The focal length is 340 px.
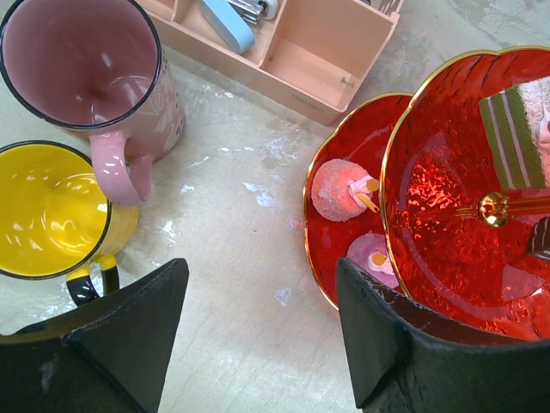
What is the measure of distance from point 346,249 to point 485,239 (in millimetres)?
121

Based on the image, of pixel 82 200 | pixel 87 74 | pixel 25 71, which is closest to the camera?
pixel 25 71

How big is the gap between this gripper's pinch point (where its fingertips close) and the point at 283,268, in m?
0.172

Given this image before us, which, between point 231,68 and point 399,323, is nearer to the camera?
point 399,323

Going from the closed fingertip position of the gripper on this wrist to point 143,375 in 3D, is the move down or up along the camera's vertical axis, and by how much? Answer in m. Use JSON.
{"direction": "down", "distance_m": 0.024}

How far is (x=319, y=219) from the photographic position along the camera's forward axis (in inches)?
12.19

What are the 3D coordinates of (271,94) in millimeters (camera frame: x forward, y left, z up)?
(314, 7, 108)

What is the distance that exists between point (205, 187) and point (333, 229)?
0.414 feet

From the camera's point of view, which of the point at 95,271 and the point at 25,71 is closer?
the point at 25,71

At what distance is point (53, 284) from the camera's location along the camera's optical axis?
28.5cm

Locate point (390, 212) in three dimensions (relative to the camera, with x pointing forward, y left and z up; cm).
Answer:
(18.9, -6.3, -0.1)

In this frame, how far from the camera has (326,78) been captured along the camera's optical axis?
33.3cm

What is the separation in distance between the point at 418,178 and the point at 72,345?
0.660 ft

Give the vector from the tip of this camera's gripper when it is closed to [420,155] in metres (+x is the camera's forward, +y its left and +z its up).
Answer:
(0.060, -0.097, 0.059)

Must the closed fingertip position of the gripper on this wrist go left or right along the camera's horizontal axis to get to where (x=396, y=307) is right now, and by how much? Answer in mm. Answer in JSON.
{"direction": "right", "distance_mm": 39}

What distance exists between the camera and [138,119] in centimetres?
20.2

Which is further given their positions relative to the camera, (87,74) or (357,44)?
(357,44)

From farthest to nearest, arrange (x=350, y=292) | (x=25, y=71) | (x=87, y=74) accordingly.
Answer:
(x=87, y=74), (x=25, y=71), (x=350, y=292)

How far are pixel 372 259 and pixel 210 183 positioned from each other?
6.36 inches

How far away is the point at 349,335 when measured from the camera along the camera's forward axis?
120 millimetres

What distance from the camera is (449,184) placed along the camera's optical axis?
8.81 inches

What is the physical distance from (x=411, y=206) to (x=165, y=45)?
26.2cm

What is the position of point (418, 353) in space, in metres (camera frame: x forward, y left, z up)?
(0.064, -0.027, -0.028)

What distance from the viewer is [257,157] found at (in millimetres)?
319

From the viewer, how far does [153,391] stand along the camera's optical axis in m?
0.106

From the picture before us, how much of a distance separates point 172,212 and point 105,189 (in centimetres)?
10.6

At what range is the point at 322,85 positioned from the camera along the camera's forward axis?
0.332m
